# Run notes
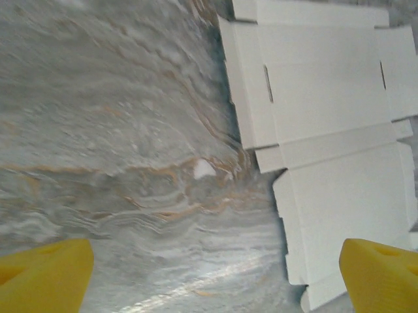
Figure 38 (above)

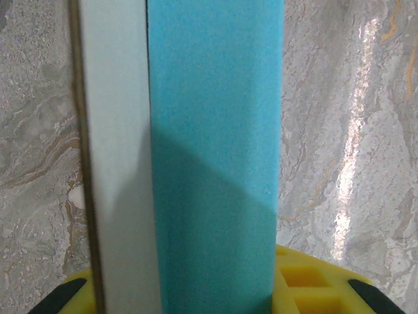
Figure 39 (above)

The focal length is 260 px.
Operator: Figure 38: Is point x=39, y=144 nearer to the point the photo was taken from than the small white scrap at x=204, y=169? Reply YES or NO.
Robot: YES
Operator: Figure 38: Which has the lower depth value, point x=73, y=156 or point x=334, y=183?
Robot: Point x=73, y=156
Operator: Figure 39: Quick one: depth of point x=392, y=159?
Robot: 17.2 cm
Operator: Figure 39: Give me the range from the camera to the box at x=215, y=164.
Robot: 5.4 cm
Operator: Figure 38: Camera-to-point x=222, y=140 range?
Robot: 24.8 cm
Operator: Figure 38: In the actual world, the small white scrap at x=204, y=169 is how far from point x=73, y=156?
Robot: 10.9 cm
